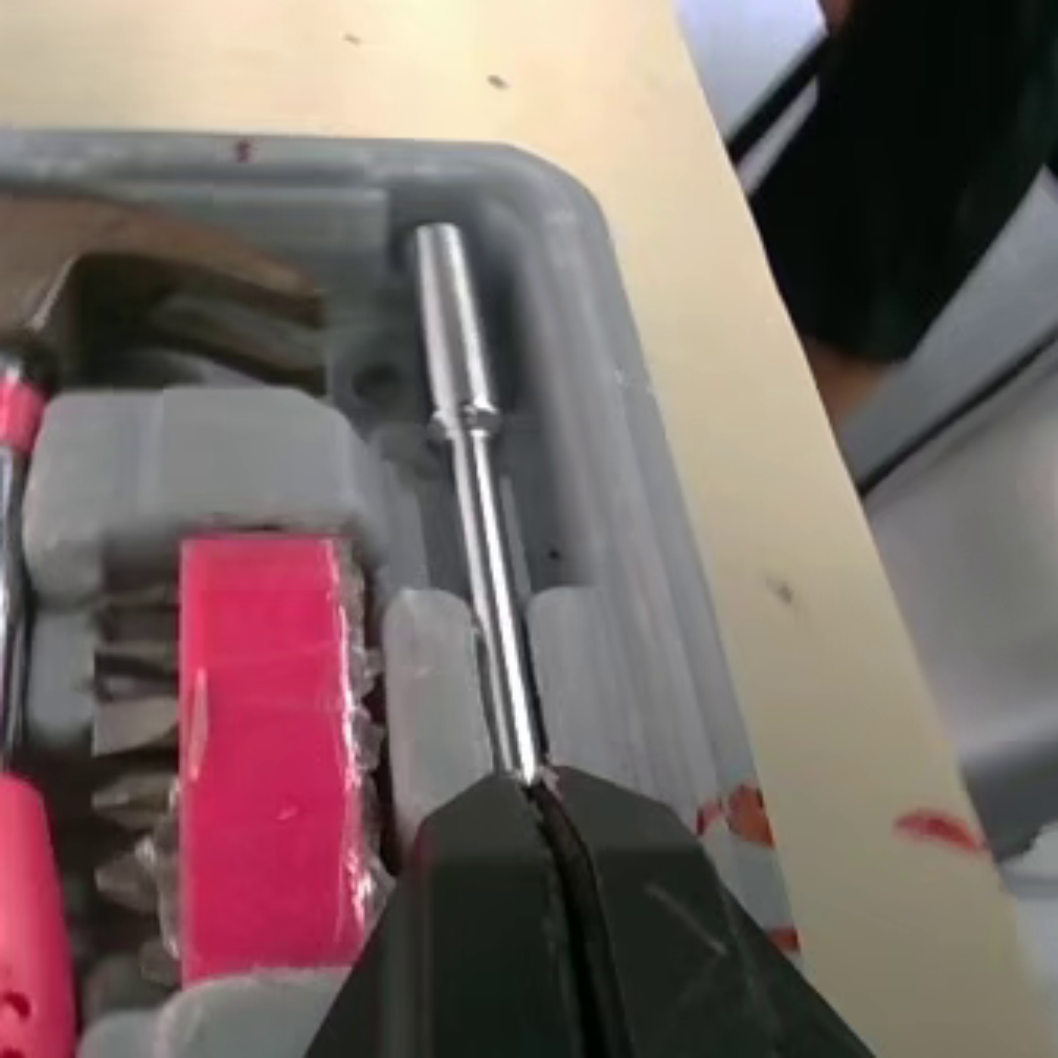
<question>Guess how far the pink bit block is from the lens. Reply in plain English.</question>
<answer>About 107 mm from the camera.</answer>
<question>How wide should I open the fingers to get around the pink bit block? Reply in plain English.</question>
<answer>Close to 16 mm.</answer>
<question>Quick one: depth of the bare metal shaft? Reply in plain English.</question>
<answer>Roughly 128 mm.</answer>
